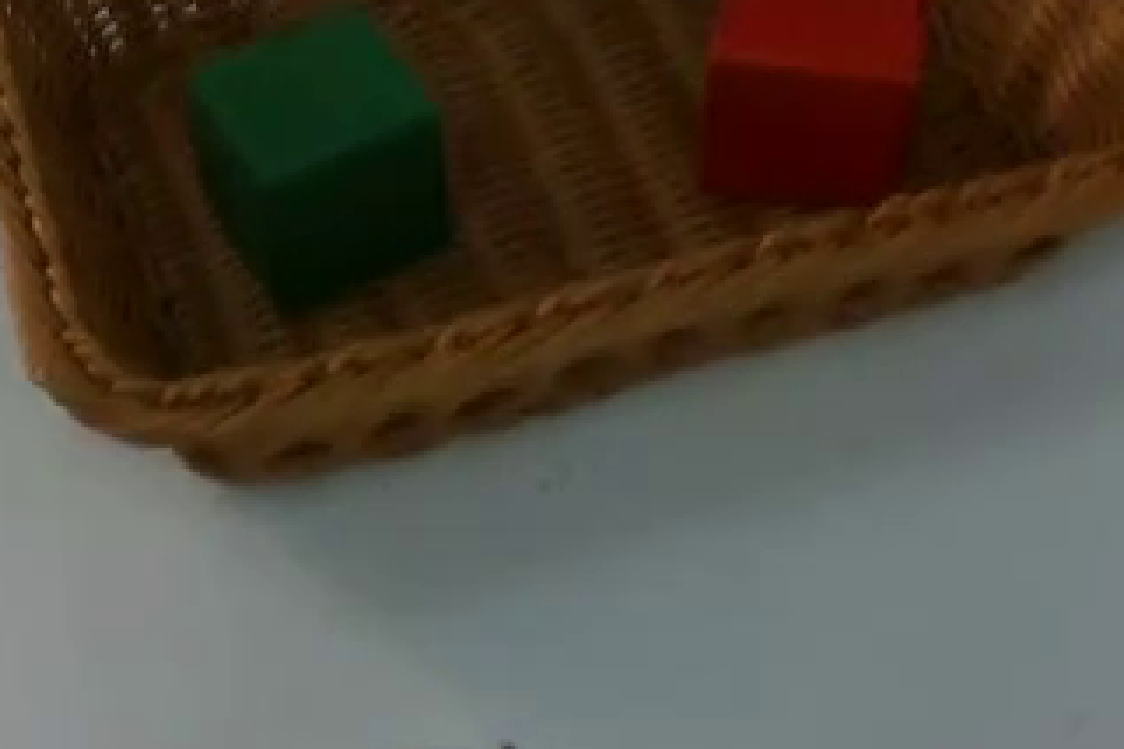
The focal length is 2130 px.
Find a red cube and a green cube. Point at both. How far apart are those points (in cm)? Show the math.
Red cube: at (821, 26), depth ≈ 52.2 cm
Green cube: at (316, 120), depth ≈ 51.4 cm
Difference in the image plane ≈ 12.5 cm
Depth difference = 52.2 − 51.4 = 0.8 cm
Distance = √(difference in the image plane² + depth difference²) = √(12.5² + 0.8²) = 12.5 cm
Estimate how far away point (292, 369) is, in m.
0.47
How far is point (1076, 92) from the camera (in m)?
0.55
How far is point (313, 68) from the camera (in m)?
0.53
